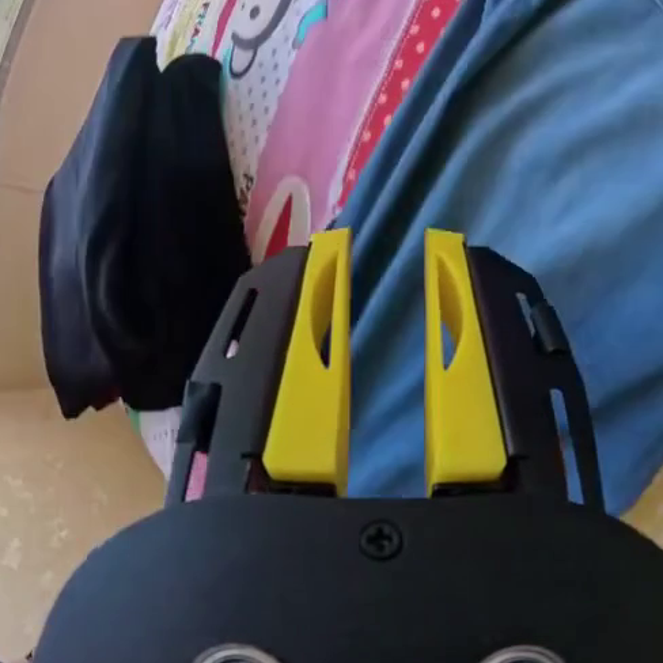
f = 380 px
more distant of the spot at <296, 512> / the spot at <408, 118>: spot at <408, 118>
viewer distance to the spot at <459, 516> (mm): 52
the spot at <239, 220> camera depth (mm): 336
